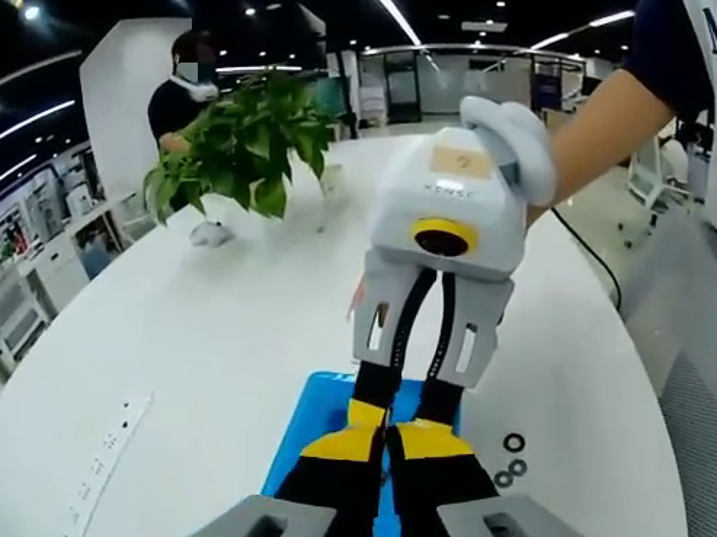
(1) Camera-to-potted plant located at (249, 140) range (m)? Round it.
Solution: 0.44 meters
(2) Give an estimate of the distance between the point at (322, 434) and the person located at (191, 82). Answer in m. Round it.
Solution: 1.47 meters
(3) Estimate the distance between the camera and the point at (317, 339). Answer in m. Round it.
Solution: 0.36 meters
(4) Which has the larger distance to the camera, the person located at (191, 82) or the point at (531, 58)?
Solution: the point at (531, 58)
